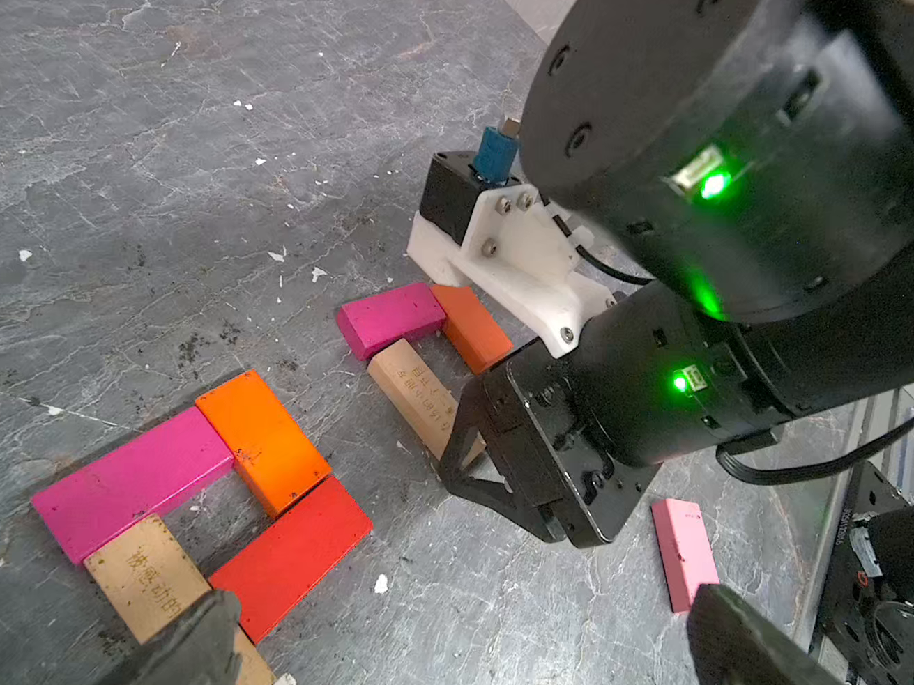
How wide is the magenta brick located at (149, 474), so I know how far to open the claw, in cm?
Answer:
2.7 centimeters
